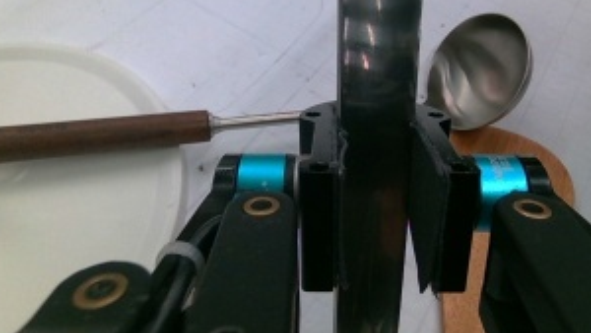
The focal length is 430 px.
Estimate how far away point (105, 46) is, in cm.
27.7
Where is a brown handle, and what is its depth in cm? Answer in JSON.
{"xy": [64, 138], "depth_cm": 20.5}
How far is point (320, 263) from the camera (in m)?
0.079
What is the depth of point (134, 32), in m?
0.286
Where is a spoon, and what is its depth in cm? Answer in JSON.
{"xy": [481, 69], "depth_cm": 24.5}
